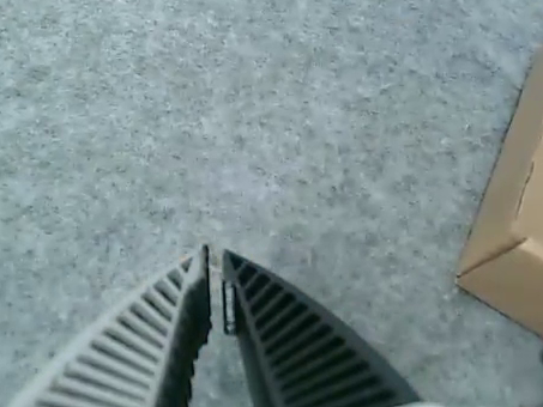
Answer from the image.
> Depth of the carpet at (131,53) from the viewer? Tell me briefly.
Relative to the camera, the carpet at (131,53) sits at a depth of 9.0 inches.
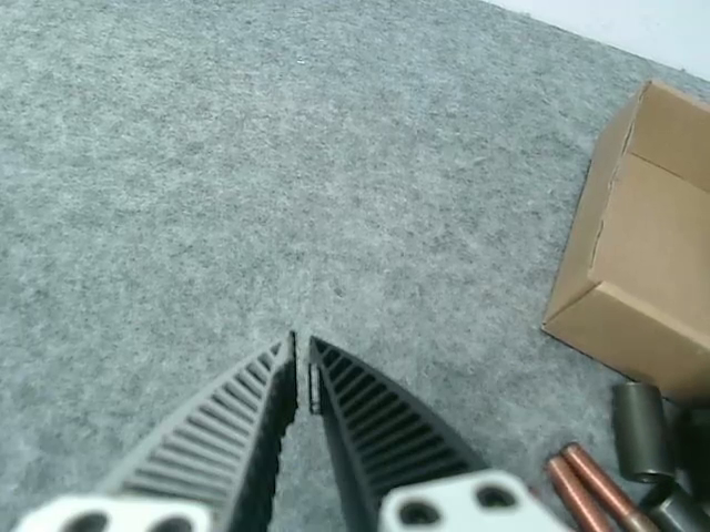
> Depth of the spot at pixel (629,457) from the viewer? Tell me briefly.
Relative to the camera, the spot at pixel (629,457) sits at a depth of 8.6 inches.
